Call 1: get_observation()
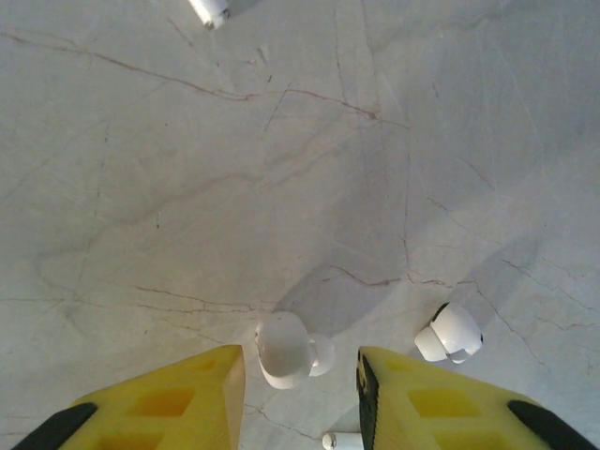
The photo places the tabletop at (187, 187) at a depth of nine centimetres.
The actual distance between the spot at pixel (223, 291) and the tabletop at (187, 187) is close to three centimetres.
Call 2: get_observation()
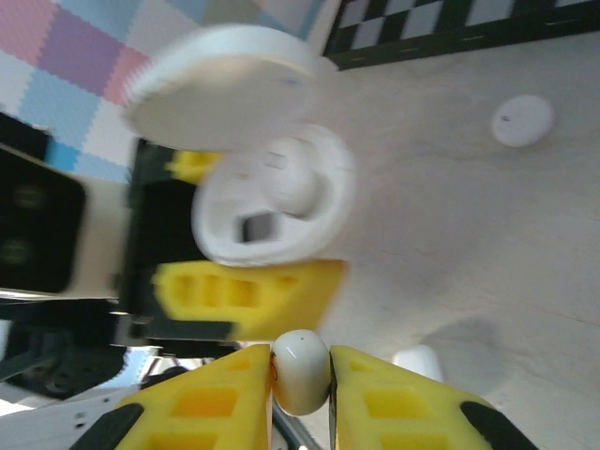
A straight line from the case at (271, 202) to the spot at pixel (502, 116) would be thirty-three centimetres long.
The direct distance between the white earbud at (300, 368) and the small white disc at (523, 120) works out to thirty-five centimetres.
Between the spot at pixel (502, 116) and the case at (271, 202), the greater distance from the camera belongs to the spot at pixel (502, 116).
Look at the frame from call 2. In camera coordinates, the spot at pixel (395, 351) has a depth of thirty-eight centimetres.
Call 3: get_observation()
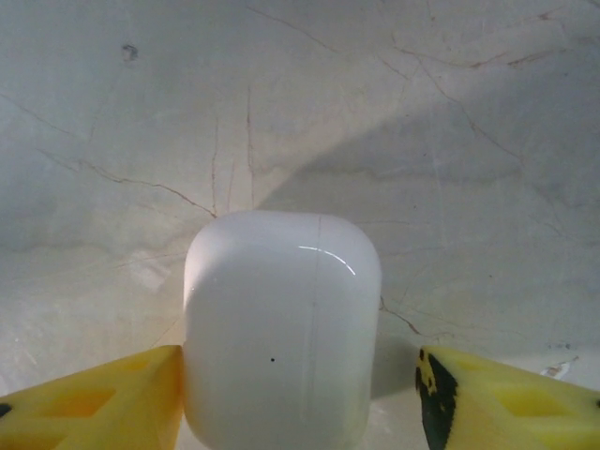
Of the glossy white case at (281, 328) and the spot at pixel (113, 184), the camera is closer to the glossy white case at (281, 328).
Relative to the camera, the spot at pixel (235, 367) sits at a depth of eight centimetres.
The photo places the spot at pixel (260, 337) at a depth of eight centimetres.
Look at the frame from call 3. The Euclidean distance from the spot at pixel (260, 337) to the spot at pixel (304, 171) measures four centimetres.
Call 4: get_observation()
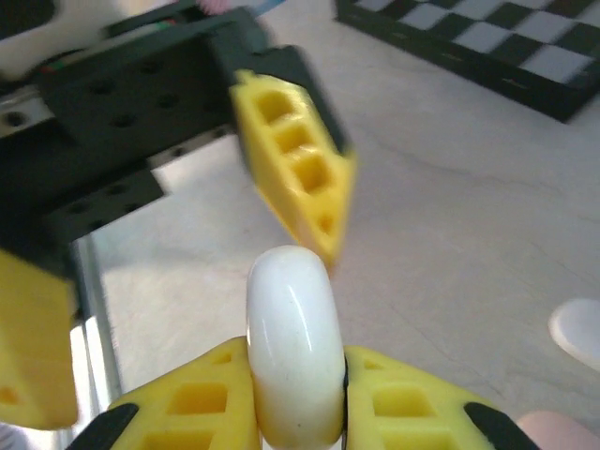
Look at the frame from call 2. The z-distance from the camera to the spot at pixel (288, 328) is eleven centimetres.
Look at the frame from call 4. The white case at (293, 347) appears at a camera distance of seven centimetres.
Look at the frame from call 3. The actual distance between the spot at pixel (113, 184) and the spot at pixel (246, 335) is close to five centimetres.
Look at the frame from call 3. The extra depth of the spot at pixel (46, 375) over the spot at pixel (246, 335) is three centimetres.
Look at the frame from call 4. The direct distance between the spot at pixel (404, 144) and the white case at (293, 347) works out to thirty-seven centimetres.
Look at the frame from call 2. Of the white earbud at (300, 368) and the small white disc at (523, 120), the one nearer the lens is the white earbud.
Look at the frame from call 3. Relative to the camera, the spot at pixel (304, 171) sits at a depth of nine centimetres.
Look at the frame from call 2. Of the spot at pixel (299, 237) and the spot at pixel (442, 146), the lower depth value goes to the spot at pixel (299, 237).
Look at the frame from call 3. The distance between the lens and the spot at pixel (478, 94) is nine centimetres.
